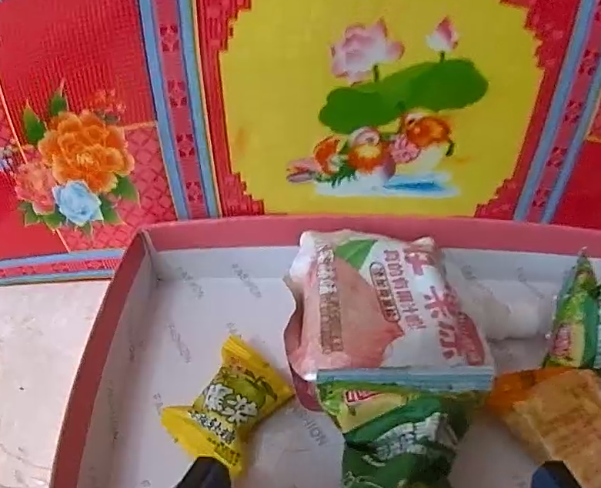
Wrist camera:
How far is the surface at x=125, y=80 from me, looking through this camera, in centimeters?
16.1 cm
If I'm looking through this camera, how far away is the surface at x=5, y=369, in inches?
7.3 in
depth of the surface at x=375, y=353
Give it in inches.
5.8 in
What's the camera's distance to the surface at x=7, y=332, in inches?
8.0 in
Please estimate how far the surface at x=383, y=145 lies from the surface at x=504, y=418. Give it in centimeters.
11.2 cm
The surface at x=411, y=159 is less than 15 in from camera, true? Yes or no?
yes
